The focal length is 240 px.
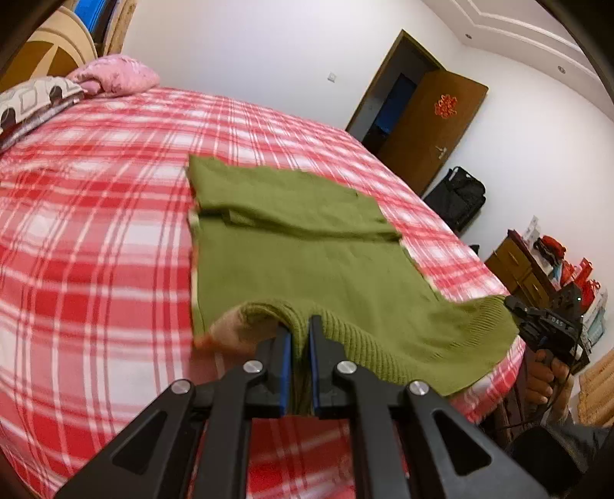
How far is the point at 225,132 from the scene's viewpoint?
1.894ft

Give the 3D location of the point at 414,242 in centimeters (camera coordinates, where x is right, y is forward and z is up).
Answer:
(29.3, 54.8, 4.9)

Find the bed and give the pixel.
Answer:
(96,238)

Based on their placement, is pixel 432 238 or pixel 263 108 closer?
pixel 432 238

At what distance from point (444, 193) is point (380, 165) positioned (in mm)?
1493

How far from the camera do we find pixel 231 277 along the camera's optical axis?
0.783 feet

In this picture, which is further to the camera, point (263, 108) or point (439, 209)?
point (439, 209)

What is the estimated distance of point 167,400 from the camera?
54mm

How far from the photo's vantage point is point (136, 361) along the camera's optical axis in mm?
148

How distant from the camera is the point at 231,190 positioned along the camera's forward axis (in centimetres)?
33.9

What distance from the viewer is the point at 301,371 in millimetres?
97

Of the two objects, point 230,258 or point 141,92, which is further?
point 141,92

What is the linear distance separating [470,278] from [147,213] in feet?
2.39

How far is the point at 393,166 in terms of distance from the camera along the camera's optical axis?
9.066 ft

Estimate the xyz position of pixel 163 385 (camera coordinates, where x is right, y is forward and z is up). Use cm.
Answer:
(-11.2, 14.9, -10.1)

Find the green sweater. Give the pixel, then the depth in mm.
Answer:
(307, 261), 313 mm

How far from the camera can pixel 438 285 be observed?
42.7 cm

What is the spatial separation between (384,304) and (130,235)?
1.125 feet
